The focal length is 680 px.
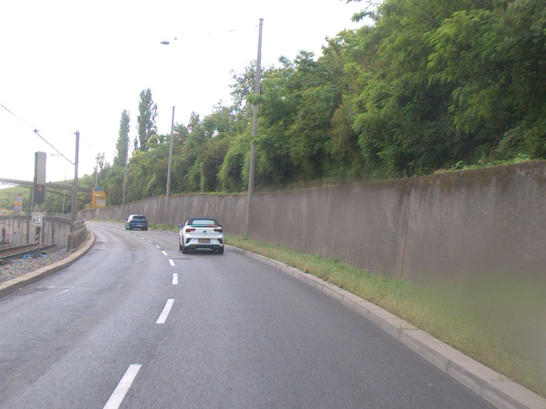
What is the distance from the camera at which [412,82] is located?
1739cm

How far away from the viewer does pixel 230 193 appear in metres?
47.1

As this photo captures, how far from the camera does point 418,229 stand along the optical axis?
1383 cm

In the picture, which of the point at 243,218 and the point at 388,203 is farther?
the point at 243,218

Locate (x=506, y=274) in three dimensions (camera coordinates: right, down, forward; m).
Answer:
(3.22, 0.91, 9.48)

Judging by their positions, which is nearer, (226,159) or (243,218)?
(243,218)

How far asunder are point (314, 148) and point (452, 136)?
11147 millimetres

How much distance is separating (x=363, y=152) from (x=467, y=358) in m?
16.7

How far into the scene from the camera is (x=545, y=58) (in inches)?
453

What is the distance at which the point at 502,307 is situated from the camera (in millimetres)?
8984

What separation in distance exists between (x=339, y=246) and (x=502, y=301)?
36.8 ft

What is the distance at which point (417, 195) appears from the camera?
14.2 meters

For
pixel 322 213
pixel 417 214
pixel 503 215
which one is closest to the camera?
pixel 503 215

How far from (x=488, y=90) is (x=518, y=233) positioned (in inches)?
198

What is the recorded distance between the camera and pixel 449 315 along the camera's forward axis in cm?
903

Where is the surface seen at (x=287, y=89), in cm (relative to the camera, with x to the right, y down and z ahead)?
(74, -544, 3418)

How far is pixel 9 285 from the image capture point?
14.0 meters

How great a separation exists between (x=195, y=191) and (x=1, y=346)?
2308 inches

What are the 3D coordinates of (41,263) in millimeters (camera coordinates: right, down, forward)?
(-7012, 1709, 20619)

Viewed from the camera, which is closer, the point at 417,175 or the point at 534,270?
the point at 534,270

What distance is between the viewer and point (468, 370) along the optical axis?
6.65 m

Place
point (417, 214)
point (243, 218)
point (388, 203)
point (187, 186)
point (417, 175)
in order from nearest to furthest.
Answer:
point (417, 214), point (388, 203), point (417, 175), point (243, 218), point (187, 186)

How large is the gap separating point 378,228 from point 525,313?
27.0 ft
